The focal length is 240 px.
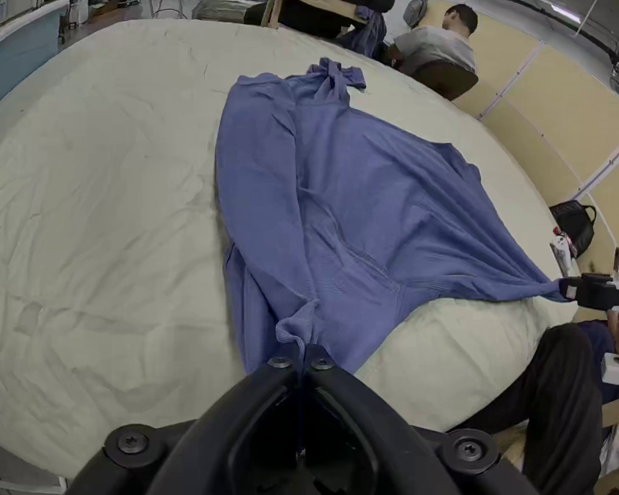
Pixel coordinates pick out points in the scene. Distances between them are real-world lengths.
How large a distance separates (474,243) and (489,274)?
5.0 cm

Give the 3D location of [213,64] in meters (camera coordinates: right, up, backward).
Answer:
(-0.181, 0.346, -0.349)

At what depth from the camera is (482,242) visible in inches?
11.92

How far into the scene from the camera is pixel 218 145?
0.236m

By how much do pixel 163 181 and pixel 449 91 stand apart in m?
1.609

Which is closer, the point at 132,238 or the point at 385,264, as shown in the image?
the point at 132,238

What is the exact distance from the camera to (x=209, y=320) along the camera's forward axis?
0.519 ft

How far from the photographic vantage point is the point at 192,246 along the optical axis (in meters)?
0.180

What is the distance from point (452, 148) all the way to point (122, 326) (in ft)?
1.942

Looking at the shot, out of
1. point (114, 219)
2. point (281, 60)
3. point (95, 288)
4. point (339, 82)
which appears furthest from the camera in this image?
point (281, 60)

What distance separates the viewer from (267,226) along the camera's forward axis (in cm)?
19.2

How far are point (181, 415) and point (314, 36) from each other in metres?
1.492

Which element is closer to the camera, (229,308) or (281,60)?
(229,308)

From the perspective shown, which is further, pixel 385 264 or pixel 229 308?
pixel 385 264

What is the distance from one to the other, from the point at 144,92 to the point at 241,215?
28.0cm

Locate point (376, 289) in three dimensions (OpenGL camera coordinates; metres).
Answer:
(0.058, -0.037, -0.203)

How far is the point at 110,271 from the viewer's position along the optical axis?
144 mm

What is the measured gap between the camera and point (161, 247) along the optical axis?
17.0 centimetres

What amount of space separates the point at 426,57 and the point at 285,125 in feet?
4.171

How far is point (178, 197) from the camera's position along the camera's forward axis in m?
0.196

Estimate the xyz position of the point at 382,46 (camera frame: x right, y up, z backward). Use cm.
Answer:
(41.8, 112.7, -101.3)

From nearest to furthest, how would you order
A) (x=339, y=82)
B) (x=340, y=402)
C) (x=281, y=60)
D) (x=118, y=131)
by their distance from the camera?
(x=340, y=402) < (x=118, y=131) < (x=339, y=82) < (x=281, y=60)

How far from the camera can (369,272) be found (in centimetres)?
21.1
